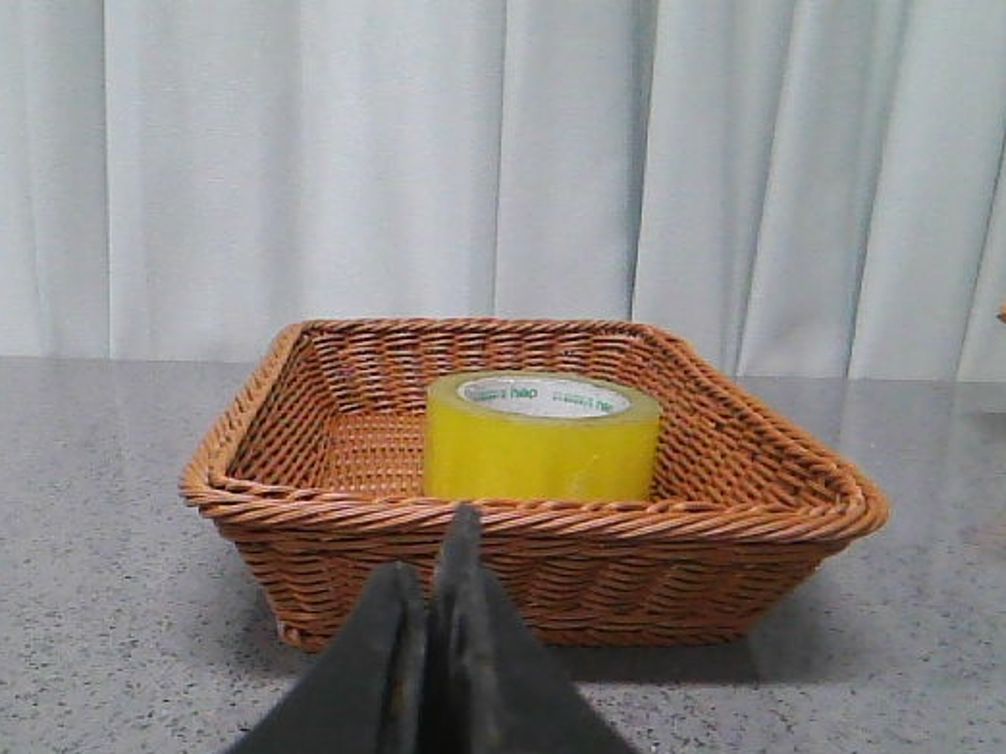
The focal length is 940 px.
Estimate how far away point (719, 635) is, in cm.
35.2
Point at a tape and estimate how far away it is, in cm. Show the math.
Position in the image: (540, 436)
Edges: (424, 433), (659, 438)
Size in pixels = √((659 − 424)² + (438 − 433)²) = 235 px
True size ≈ 10.7 cm
Distance from the camera = focal length × true size / size in pixels = 940 × 10.7 / 235 = 42.8 cm
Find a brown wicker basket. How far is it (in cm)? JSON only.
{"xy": [399, 508], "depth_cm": 30.0}
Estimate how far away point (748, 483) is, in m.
0.40
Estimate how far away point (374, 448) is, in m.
0.55
